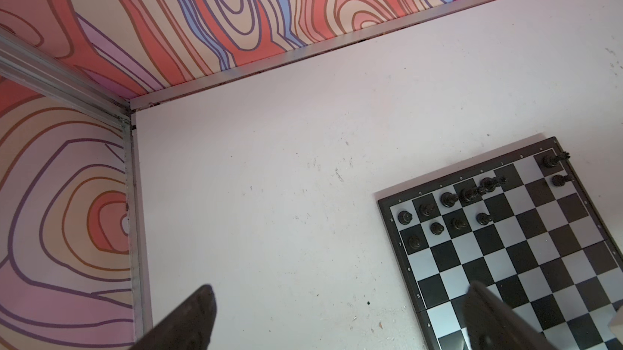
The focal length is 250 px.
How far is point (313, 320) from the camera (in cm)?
34.2
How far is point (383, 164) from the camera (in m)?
0.39
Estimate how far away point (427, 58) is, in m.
0.43
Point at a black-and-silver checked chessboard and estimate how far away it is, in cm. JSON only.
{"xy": [543, 256], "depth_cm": 33.3}
